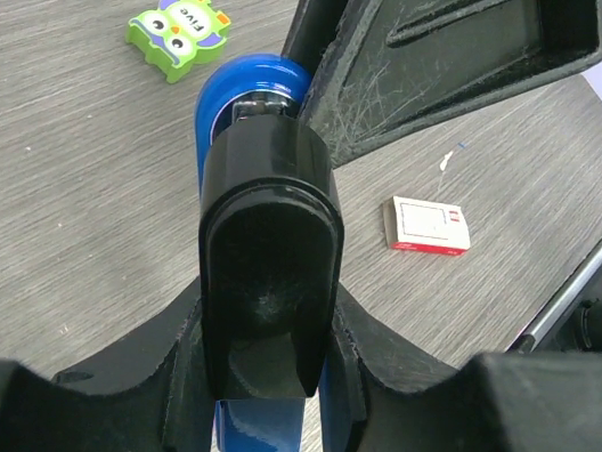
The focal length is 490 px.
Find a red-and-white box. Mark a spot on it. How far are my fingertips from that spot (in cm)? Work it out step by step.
Where the fingertips would meet: at (266, 288), depth ≈ 14.9 cm
Red-and-white box: at (426, 228), depth ≈ 37.9 cm
Forward = object depth - fingertip depth = 37.9 - 14.9 = 23.0 cm
Right of the fingertips ≈ 12.0 cm
Down from the fingertips ≈ -1.8 cm
Distance = √(forward² + right² + down²) = √(23.0² + 12.0² + (-1.8)²) = 26.0 cm
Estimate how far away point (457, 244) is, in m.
0.386
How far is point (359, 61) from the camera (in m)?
0.118
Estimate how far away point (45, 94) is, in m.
0.316
